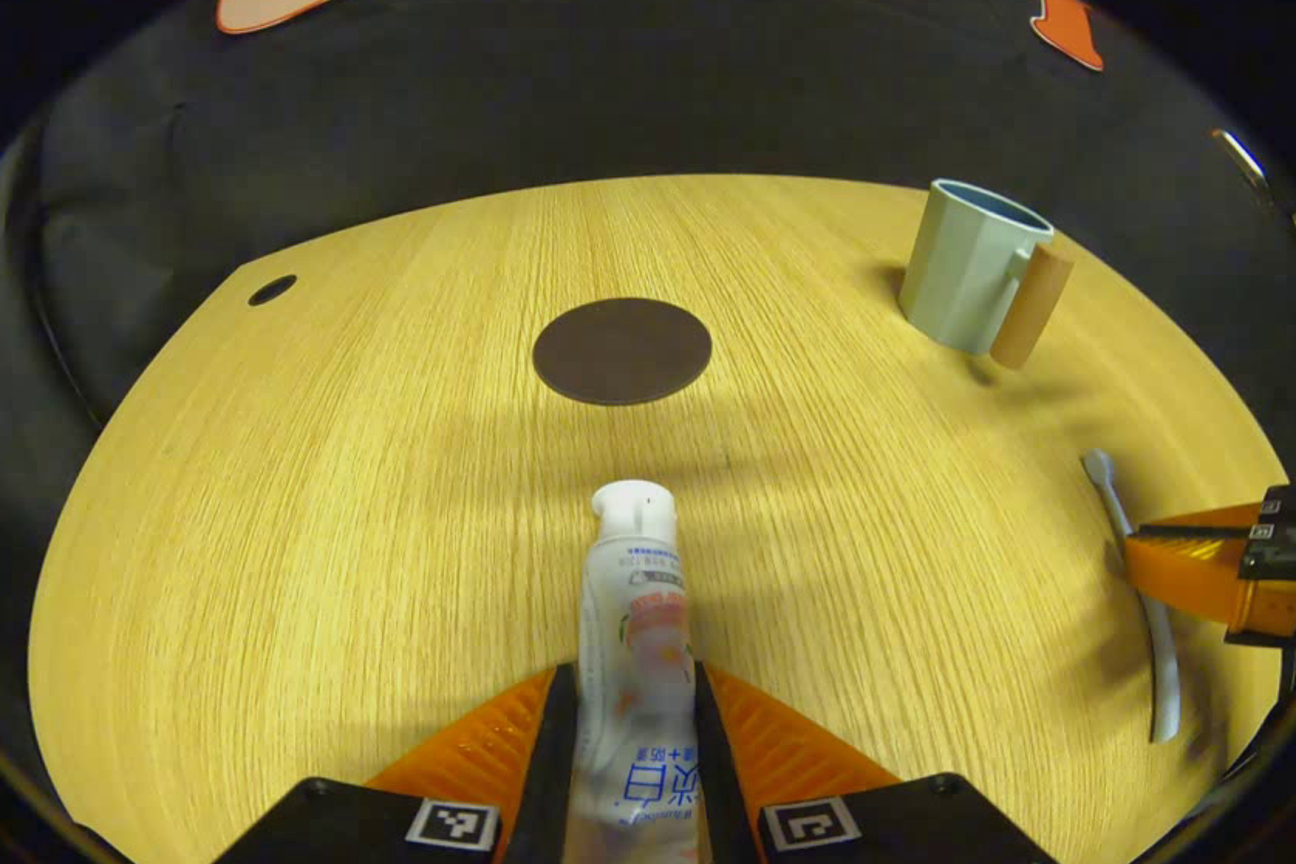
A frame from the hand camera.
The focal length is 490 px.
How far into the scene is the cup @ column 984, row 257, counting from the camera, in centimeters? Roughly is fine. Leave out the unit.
18
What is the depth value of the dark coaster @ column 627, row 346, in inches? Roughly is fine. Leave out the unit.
9
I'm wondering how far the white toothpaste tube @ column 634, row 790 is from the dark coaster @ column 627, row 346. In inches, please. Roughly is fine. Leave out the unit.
8
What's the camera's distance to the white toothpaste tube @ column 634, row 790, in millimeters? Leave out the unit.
104
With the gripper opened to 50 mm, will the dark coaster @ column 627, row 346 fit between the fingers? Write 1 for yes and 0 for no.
0
